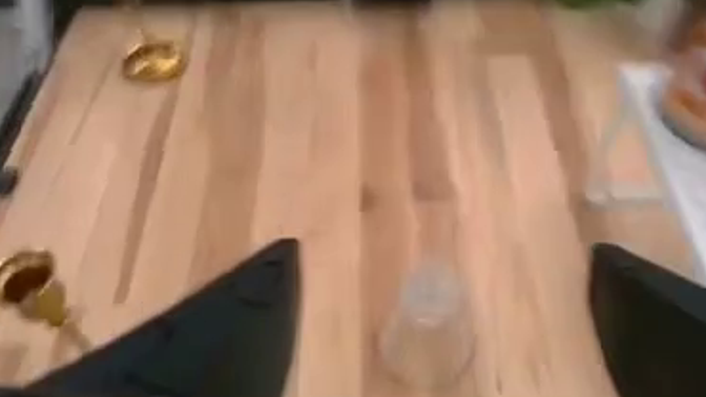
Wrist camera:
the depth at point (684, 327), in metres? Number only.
0.076

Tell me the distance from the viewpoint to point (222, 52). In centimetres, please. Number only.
67.2

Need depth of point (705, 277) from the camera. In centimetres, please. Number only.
32.1

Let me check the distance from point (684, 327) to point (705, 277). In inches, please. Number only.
11.3

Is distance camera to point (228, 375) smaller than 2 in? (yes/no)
No.

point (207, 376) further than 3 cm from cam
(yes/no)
Yes.

